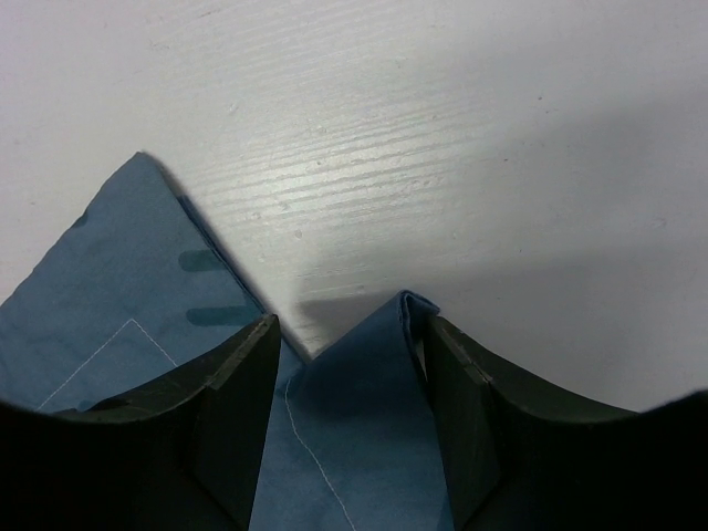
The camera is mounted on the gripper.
[INFO] depth reading for the point at [128, 347] (mm): 182
[INFO] the point at [308, 358] or the point at [498, 102] in front: point at [498, 102]
[INFO] camera range to the point at [260, 100] (mm): 149
[INFO] measured depth of the point at [251, 168] (mm): 154
[INFO] depth reading for the point at [83, 129] (mm): 170
[INFO] depth at the point at [308, 328] (mm): 160
